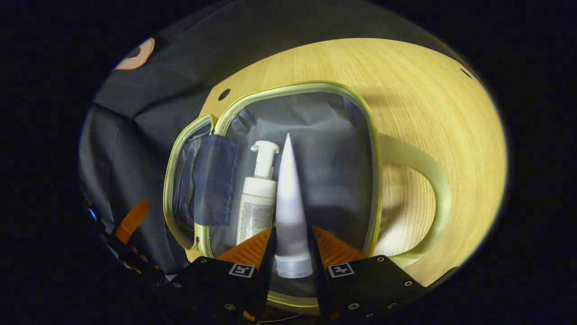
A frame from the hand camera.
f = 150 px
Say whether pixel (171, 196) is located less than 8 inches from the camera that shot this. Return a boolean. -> false
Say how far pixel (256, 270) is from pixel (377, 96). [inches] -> around 10.4 inches
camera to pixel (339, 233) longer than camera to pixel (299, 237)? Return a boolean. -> true
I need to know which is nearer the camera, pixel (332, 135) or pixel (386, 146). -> pixel (386, 146)
